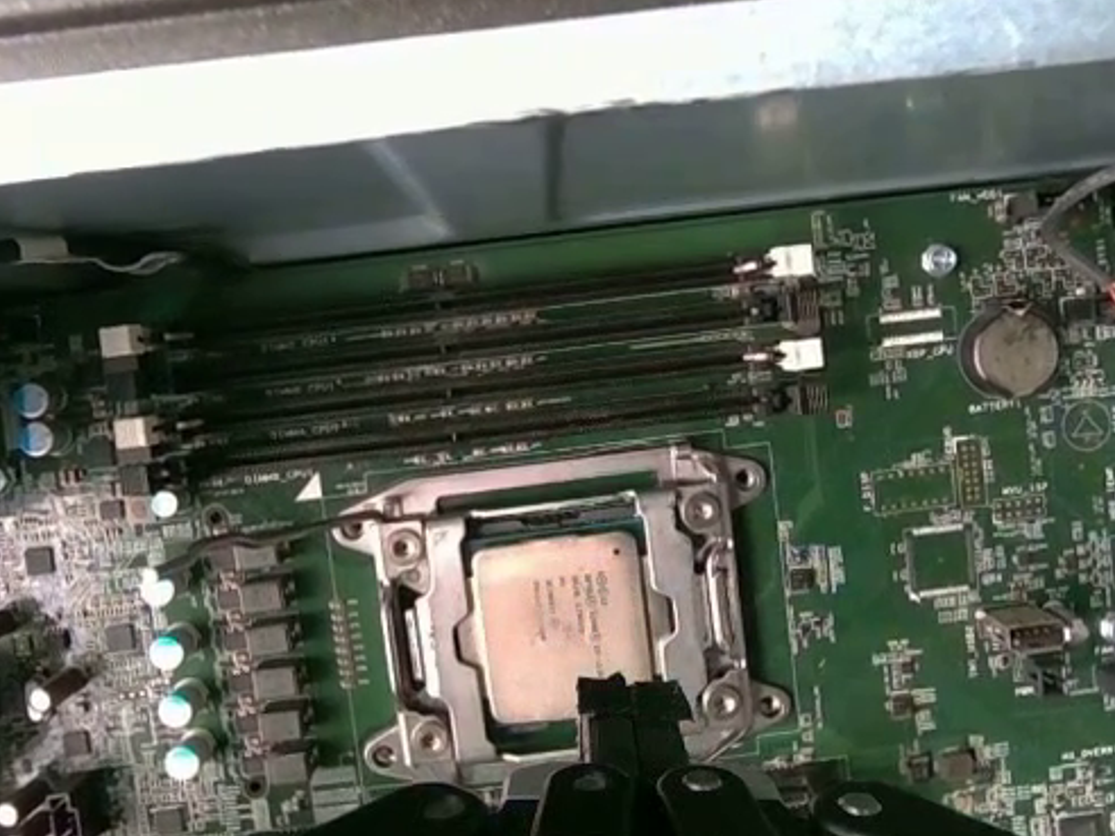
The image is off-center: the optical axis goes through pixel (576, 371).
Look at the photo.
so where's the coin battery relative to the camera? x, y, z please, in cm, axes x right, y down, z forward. (10.3, -0.5, 20.9)
